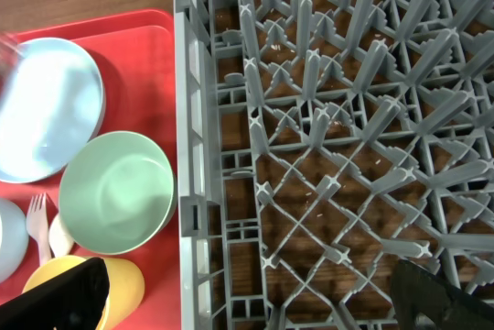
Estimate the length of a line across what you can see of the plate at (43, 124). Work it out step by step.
True size ~ 18.1 cm
Opposite edges: (6, 182), (81, 48)
Apparent size = sqrt((81 - 6)**2 + (182 - 48)**2) = 154 px
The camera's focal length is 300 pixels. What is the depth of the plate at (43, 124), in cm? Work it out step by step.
Depth = focal length * true size / apparent size = 300 * 18.1 / 154 = 35.3 cm
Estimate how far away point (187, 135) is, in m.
0.229
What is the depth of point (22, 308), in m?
0.061
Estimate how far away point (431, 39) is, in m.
0.297
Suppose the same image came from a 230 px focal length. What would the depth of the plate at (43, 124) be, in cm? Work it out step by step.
Depth = focal length * true size / apparent size = 230 * 18.1 / 154 = 27.0 cm
